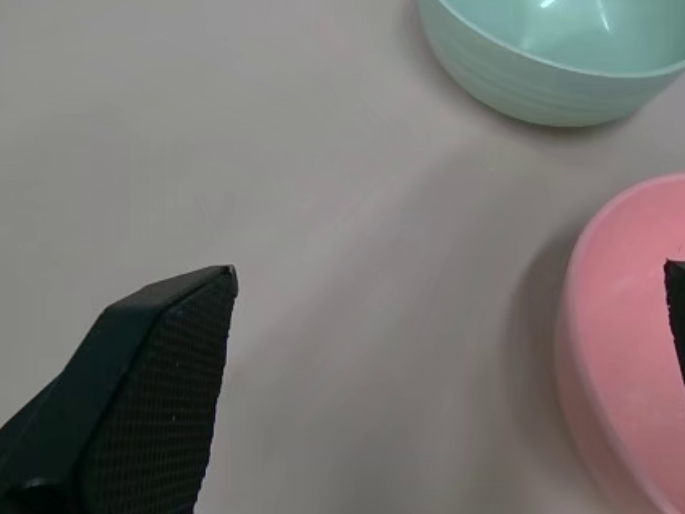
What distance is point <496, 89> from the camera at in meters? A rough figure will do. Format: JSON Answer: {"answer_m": 0.26}
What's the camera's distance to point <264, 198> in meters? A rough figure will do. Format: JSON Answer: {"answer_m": 0.25}
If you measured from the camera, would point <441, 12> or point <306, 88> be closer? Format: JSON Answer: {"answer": "point <441, 12>"}
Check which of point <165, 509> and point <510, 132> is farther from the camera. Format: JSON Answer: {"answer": "point <510, 132>"}
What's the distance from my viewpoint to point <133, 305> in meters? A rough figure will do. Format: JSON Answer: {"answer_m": 0.08}
